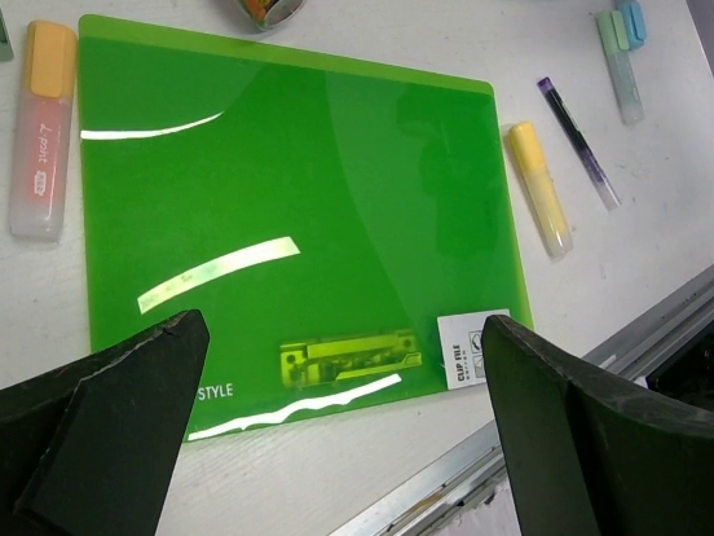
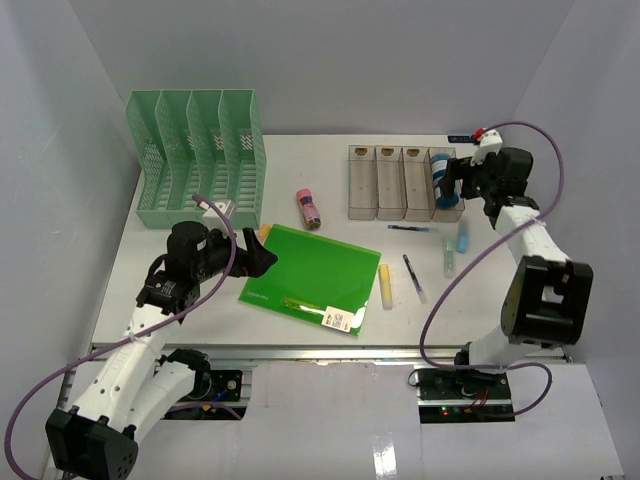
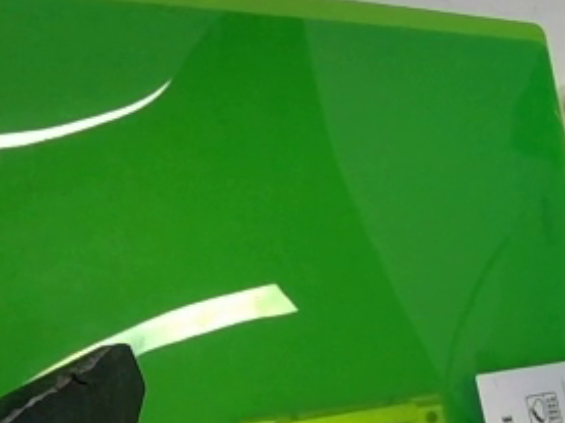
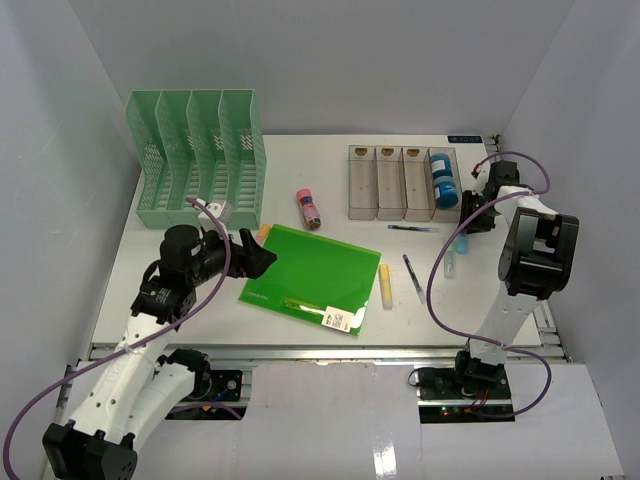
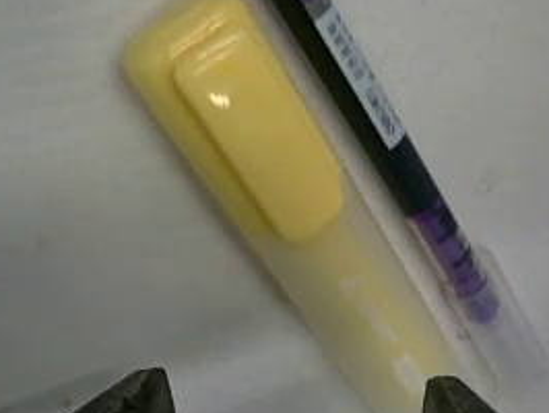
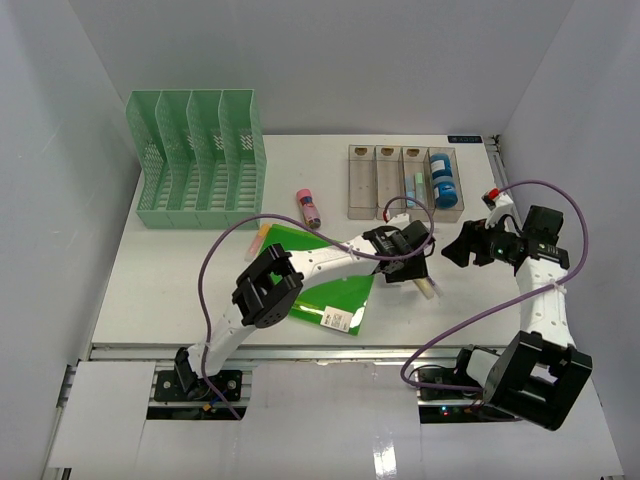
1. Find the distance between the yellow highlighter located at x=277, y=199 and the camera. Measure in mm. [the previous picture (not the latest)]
about 147 mm
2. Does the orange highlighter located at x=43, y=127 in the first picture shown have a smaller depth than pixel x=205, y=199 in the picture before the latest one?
no
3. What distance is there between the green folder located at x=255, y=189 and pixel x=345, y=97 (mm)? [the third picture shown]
about 70 mm
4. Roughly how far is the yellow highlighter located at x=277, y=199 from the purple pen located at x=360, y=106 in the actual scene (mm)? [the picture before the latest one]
about 26 mm
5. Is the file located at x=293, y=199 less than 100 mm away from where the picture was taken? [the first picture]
no
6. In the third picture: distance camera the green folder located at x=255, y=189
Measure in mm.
about 364 mm
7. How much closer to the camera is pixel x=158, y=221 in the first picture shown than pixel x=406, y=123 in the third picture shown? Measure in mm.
109 mm
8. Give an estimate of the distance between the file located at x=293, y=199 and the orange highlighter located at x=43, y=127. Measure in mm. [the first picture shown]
about 144 mm
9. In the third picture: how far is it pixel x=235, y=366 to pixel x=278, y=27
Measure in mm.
about 163 mm
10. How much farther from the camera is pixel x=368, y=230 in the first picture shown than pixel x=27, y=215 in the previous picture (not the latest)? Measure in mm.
209 mm
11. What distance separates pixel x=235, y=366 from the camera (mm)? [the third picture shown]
about 336 mm
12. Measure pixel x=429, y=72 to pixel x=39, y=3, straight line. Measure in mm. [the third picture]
about 188 mm
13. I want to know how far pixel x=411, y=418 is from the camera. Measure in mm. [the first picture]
about 357 mm
